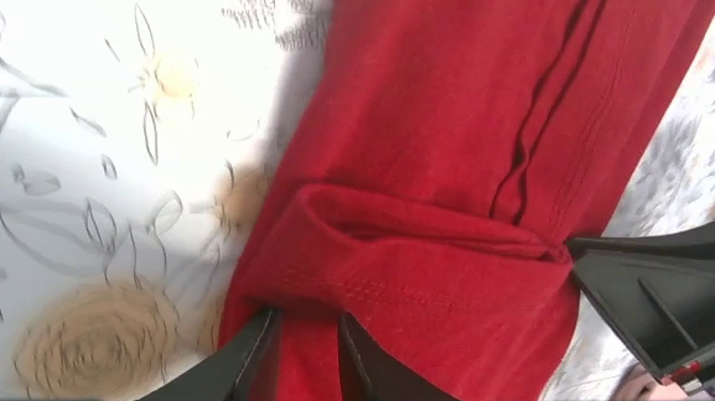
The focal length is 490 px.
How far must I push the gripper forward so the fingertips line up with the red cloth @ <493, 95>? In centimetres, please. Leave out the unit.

7.5

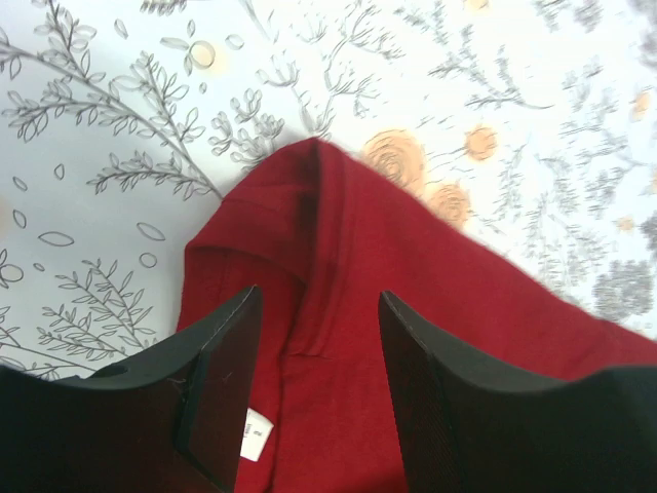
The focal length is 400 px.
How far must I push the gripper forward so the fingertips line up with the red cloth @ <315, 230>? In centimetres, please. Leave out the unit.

4.8

